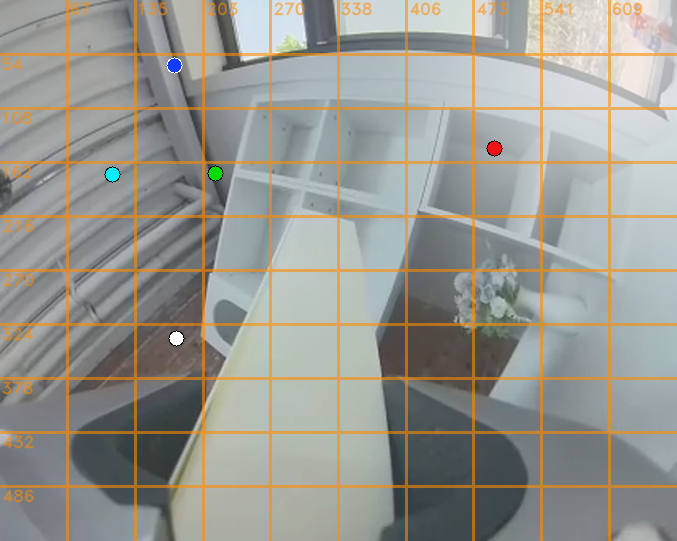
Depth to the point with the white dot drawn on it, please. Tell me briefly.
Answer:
Estimated at 1116 mm.
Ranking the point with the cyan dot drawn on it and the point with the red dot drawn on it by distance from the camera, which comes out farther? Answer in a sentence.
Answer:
the point with the cyan dot drawn on it
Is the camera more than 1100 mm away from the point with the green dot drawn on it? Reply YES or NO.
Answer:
YES
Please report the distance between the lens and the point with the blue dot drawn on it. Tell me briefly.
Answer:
Looks like 899 mm.
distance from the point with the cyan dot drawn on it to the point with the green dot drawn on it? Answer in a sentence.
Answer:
It comes to 659 mm.
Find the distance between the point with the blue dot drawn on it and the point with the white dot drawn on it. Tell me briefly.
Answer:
Somewhere around 1540 mm.
